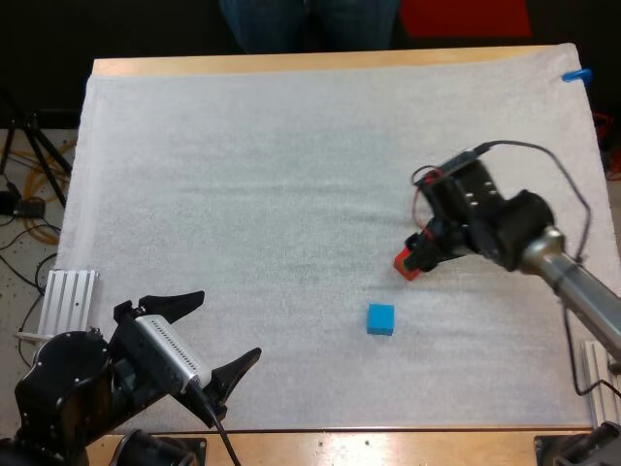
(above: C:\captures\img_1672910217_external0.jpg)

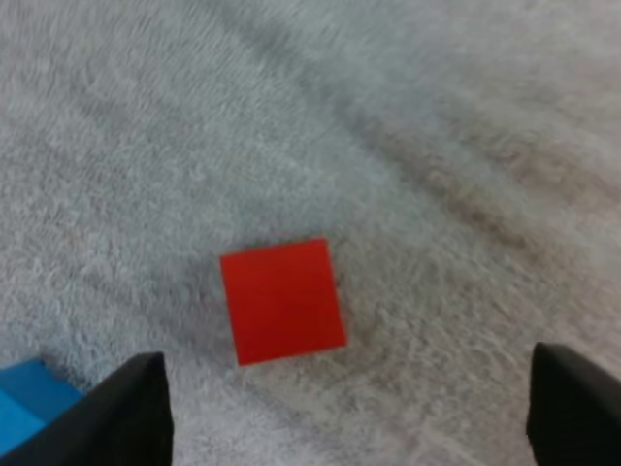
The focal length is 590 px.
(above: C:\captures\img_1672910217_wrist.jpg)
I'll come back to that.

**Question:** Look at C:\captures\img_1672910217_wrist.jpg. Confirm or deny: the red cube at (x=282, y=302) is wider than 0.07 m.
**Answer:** no

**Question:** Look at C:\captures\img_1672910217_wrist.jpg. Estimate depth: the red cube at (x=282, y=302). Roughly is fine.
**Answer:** 0.21 m

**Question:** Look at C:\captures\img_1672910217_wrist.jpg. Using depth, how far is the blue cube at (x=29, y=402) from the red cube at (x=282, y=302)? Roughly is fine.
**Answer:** 0.09 m

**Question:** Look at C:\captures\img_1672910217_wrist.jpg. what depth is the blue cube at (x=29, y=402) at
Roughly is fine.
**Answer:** 0.21 m

